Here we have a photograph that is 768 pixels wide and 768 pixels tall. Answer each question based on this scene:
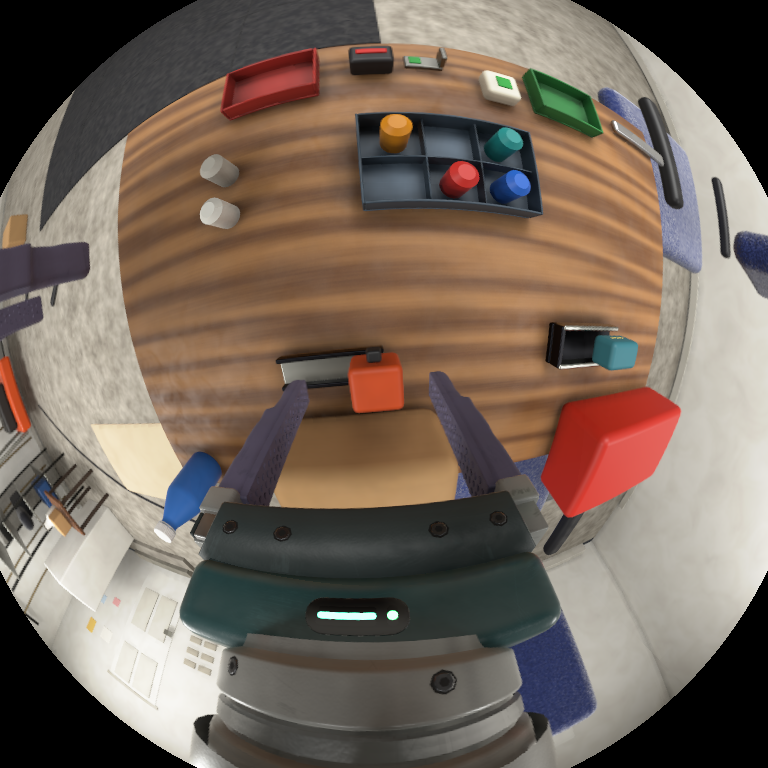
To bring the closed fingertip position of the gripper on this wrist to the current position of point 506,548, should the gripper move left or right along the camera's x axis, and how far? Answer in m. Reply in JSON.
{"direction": "right", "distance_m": 0.038}

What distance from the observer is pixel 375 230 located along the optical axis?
0.831 feet

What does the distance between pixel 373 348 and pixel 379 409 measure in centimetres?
5.8

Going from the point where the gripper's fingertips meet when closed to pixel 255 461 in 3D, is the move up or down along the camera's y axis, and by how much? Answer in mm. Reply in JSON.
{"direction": "down", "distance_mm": 29}

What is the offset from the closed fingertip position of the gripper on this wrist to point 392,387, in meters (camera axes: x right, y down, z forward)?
(0.018, 0.001, 0.066)

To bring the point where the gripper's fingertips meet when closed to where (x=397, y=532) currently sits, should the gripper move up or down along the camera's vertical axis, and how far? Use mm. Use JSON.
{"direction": "down", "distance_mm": 32}

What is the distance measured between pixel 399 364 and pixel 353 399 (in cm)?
5.3

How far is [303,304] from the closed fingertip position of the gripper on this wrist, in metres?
0.172

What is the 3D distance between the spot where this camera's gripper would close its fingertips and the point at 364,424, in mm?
145

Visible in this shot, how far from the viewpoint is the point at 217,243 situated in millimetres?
241

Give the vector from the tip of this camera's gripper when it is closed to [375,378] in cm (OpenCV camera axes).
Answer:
(0.3, -0.7, 6.1)

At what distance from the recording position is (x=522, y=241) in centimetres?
25.9

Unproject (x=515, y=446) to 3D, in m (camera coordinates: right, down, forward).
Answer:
(0.222, 0.106, 0.387)

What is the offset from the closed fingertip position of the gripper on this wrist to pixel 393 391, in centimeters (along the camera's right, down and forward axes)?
(1.9, 0.5, 6.7)

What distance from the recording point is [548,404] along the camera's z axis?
0.358 metres

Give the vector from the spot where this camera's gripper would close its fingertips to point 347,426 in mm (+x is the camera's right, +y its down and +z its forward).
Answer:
(-33, 49, 136)

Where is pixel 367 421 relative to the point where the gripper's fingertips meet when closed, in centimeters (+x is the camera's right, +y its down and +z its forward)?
(-0.9, 4.4, 14.3)

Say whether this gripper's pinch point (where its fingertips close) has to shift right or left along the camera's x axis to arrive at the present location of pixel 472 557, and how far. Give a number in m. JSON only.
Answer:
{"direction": "right", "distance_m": 0.029}

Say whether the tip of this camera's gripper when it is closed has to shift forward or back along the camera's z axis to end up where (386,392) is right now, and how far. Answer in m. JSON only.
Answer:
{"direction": "forward", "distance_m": 0.067}

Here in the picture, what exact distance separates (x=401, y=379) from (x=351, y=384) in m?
0.046
